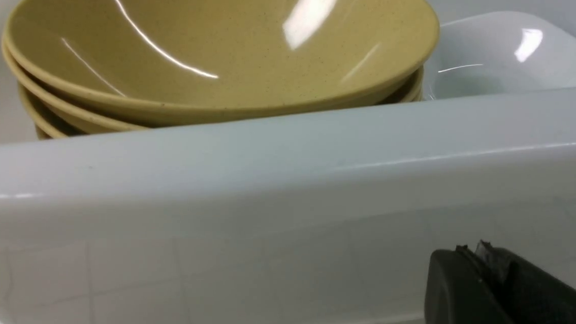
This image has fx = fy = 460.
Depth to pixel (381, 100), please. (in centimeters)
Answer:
20.3cm
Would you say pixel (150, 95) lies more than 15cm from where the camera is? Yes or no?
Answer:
yes
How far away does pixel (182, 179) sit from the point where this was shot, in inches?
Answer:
4.8in
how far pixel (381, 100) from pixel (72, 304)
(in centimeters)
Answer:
14.5cm
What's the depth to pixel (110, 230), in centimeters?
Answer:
12.6cm
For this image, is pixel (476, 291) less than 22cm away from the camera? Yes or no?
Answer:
yes
